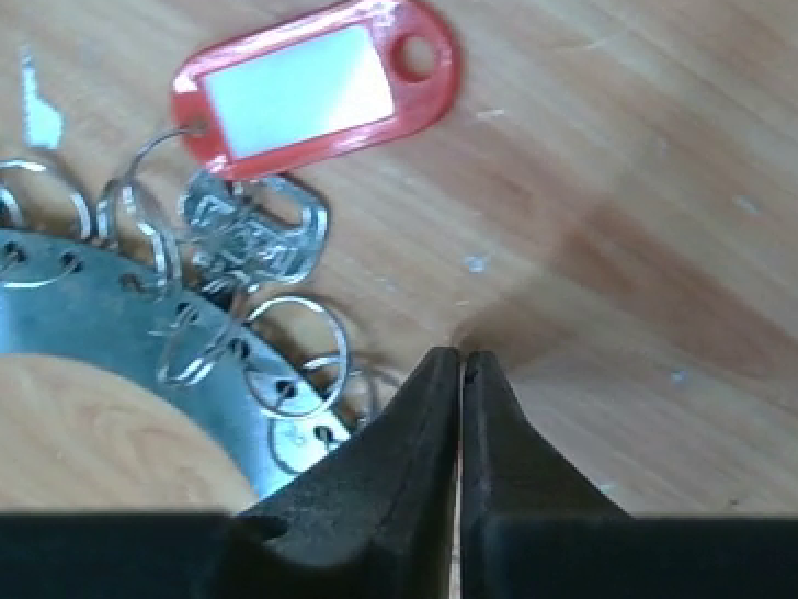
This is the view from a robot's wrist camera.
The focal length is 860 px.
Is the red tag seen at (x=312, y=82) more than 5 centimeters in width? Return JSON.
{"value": false}

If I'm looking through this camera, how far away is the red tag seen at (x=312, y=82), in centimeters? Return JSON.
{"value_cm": 13.2}

